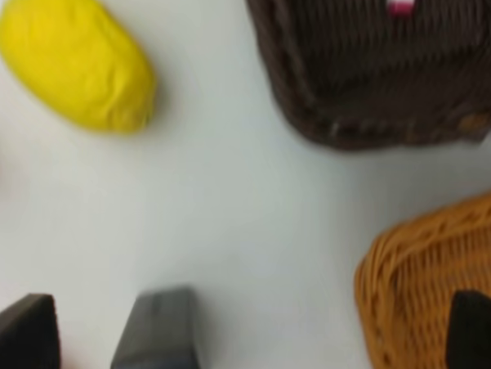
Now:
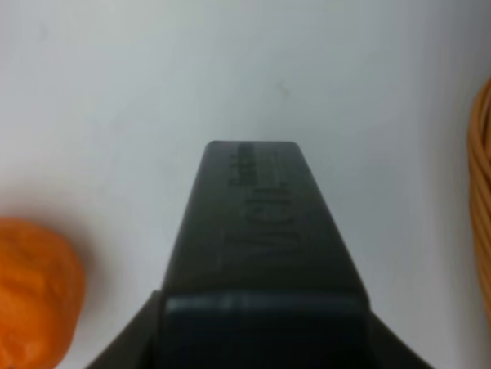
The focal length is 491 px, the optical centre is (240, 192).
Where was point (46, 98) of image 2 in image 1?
[54, 268]
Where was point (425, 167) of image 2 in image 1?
[346, 314]
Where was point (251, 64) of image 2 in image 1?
[209, 239]
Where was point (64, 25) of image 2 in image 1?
[74, 216]
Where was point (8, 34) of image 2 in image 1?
[31, 223]
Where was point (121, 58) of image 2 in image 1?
[113, 238]
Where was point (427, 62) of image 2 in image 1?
[338, 237]
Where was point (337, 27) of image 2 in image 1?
[270, 214]
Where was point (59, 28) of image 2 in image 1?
[69, 218]
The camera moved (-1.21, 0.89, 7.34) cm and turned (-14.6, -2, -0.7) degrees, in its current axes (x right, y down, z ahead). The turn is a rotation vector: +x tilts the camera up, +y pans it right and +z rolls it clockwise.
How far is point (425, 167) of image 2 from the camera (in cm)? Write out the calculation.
Match in image 1: (346, 314)
Lens distortion: small
With the camera's turn undone = (346, 314) rotated by (14.6, 2, 0.7) degrees = (360, 188)
Parallax in x = 360 − 425 = -65 px
Pixels from centre = 360 − 240 = 120 px
Depth = (focal length × move right − pixels from centre × move ahead) ÷ parallax = (491 × (-1.21) − 120 × 7.34) ÷ (-65) = (-594.11 − 880.8) ÷ (-65) = -1474.91 ÷ (-65) = 22.7 cm
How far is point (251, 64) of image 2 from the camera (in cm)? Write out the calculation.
Match in image 1: (209, 239)
Lens distortion: small
With the camera's turn undone = (209, 239) rotated by (14.6, 2, 0.7) degrees = (226, 113)
Parallax in y = 113 − 64 = 49 px
Pixels from centre = 113 − 192 = -79 px
Depth = (focal length × move down − pixels from centre × move ahead) ÷ parallax = (491 × 0.89 − (-79) × 7.34) ÷ 49 = (436.99 − (-579.86)) ÷ 49 = 1016.85 ÷ 49 = 20.8 cm
